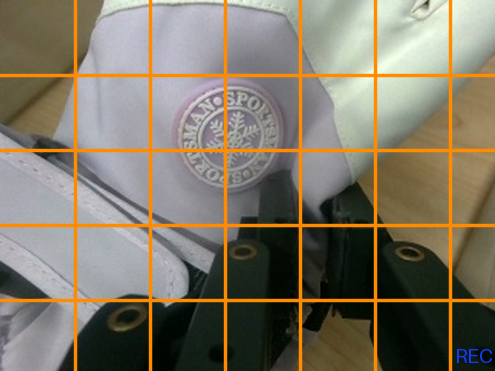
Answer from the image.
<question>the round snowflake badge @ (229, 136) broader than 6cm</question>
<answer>No</answer>
